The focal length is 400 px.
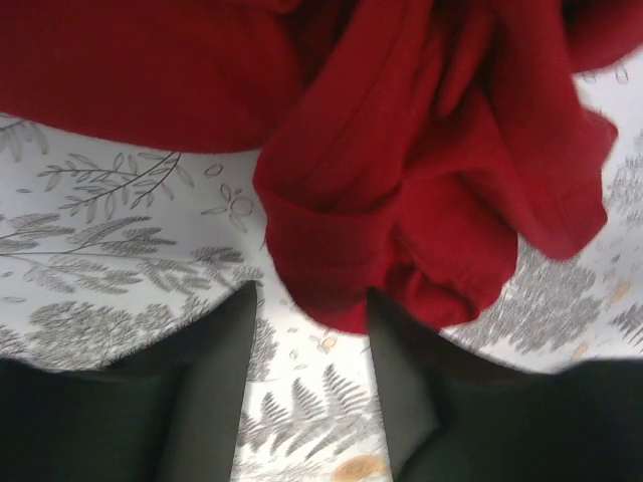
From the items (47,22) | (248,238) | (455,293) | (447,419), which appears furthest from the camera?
(455,293)

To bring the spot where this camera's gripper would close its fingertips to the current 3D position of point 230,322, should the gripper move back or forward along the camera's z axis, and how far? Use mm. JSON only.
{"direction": "back", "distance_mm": 46}

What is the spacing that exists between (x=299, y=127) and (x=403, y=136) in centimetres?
3.0

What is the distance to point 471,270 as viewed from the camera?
0.537 ft

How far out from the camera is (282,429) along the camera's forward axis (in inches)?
9.50

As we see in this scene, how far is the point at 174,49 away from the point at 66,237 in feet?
0.24

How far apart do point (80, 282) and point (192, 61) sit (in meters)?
0.09

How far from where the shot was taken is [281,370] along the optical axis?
0.21 m

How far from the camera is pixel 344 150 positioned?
3.75 inches

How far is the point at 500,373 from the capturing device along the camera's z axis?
0.07 metres

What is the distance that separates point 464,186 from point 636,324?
0.838ft

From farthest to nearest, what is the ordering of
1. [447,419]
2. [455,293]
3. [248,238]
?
[455,293]
[248,238]
[447,419]

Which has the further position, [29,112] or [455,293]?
[455,293]

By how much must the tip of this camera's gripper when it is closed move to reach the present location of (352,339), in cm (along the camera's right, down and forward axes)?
(2.2, 3.3, 6.0)

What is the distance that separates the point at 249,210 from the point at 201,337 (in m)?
0.07

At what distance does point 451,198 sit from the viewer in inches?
5.62

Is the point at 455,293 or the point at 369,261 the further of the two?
the point at 455,293

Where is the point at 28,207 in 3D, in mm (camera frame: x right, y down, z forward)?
(-92, -12, 125)

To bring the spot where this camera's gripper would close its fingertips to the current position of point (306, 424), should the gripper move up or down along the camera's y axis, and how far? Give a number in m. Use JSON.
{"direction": "down", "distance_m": 0.094}

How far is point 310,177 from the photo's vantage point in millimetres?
97

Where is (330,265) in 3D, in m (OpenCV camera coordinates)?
(0.005, 0.006, 0.116)

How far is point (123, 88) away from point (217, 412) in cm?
9.1

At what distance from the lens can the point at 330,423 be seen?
0.827ft

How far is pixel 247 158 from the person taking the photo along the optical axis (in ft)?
0.45

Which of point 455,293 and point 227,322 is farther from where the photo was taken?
point 455,293

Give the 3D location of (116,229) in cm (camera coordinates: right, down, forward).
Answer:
(-7.0, -0.5, 13.8)

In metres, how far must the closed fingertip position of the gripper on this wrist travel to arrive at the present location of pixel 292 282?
0.03
